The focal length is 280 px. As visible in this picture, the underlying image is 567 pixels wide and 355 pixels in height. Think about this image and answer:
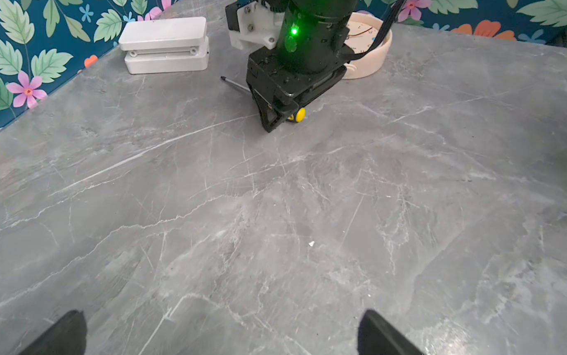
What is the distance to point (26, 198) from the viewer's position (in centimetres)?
28.4

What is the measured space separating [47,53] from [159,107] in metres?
0.235

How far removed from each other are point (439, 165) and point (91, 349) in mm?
398

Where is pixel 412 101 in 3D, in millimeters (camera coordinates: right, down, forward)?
(173, -101, 433)

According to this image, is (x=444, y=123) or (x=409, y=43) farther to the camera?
(x=409, y=43)

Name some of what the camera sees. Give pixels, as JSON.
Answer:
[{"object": "screwdriver", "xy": [299, 114]}]

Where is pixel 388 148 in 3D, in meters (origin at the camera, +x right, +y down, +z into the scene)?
(0.122, -0.033, 0.374)

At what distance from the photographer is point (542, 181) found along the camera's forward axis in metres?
0.358

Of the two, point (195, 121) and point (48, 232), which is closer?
point (48, 232)

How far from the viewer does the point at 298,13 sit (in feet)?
0.804

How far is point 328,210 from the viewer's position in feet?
1.031

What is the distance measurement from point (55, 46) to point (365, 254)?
56.3 centimetres

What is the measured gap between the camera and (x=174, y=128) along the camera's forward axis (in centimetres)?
37.3

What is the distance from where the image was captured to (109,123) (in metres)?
0.373

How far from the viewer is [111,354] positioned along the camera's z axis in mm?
211

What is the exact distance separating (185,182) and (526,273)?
331 mm

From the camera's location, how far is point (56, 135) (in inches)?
13.52

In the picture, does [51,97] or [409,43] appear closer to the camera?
[51,97]
